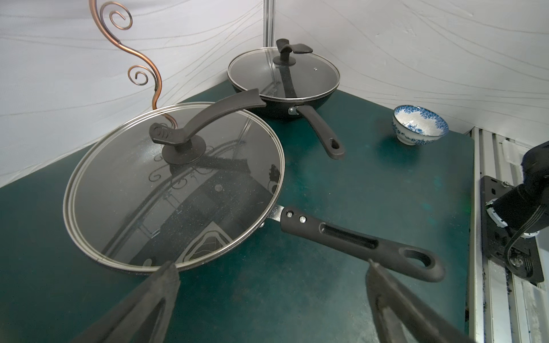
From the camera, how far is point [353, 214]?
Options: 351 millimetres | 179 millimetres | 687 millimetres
351 millimetres
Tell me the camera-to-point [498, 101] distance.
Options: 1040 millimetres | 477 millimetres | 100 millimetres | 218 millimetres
477 millimetres
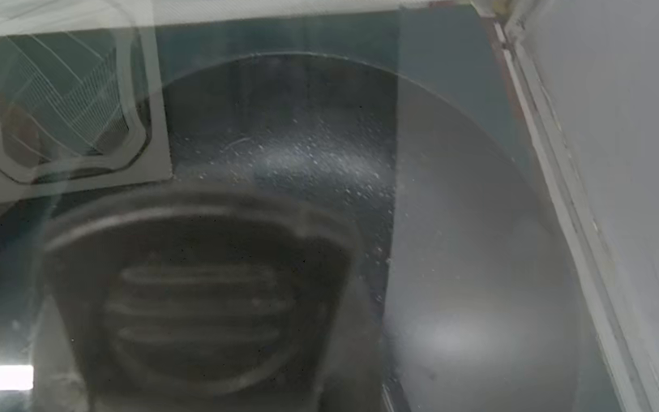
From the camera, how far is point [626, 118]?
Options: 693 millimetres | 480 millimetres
480 millimetres
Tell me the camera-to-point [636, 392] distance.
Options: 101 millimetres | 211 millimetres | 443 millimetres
443 millimetres
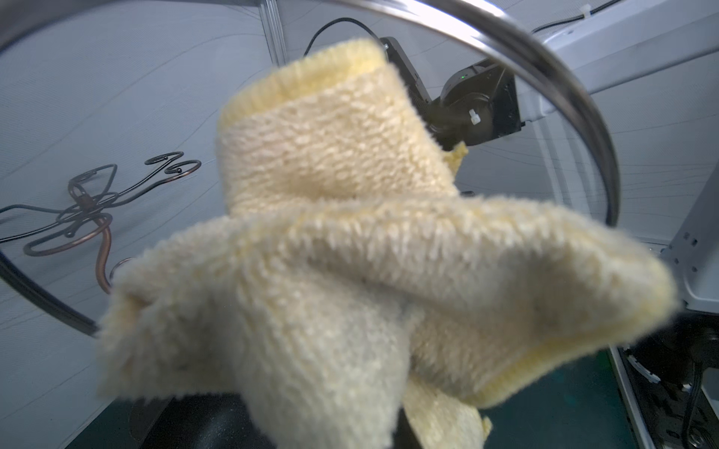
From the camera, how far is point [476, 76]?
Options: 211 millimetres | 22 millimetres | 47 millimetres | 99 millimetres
211 millimetres
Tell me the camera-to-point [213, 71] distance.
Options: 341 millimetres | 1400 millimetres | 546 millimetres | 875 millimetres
546 millimetres
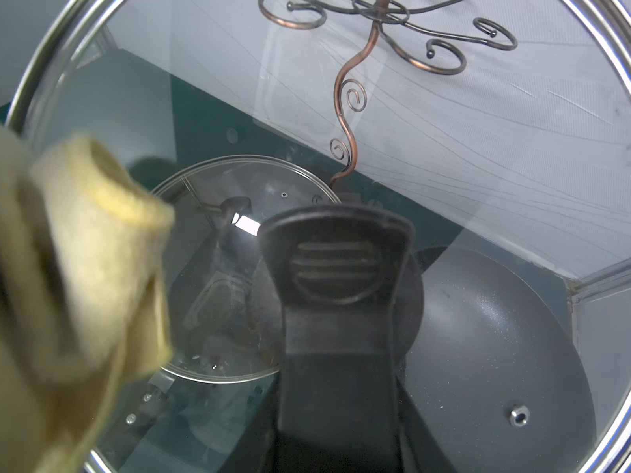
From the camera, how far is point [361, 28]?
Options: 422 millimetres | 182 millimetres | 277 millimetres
422 millimetres
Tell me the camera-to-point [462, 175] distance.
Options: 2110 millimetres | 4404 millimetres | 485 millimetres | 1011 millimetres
485 millimetres
